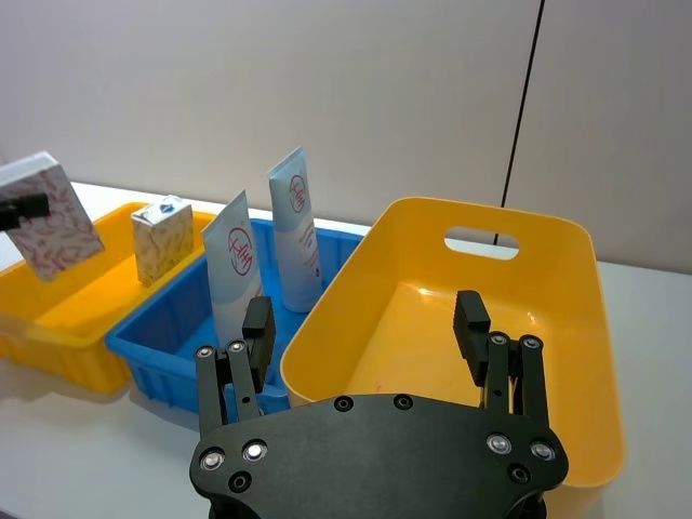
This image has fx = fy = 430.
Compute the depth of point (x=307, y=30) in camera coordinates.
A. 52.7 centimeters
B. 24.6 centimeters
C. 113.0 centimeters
A
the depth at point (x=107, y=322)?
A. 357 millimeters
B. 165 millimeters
A
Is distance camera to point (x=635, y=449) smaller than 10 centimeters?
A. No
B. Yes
A
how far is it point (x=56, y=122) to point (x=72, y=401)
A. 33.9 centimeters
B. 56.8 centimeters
B
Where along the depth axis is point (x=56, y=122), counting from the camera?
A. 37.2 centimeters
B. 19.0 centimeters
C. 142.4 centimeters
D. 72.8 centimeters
D
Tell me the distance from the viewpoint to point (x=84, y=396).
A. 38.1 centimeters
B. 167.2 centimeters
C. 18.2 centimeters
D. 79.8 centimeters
A
